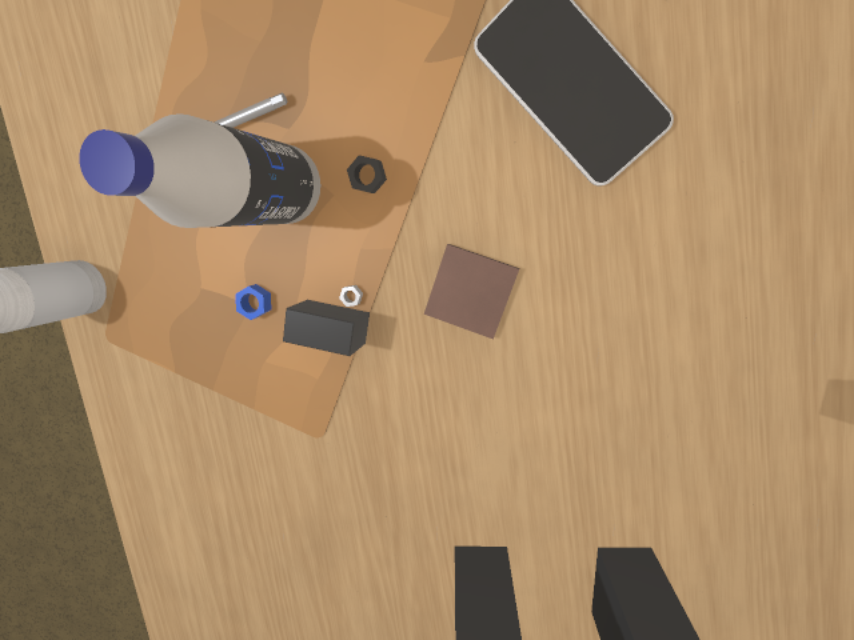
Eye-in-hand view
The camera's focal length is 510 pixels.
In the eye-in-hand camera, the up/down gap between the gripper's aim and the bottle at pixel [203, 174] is 4 inches up.
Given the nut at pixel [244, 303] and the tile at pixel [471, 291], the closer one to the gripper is the tile.
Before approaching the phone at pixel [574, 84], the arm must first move 3 inches right and 6 inches up.
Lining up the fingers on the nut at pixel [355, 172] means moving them 4 inches left and 4 inches up.
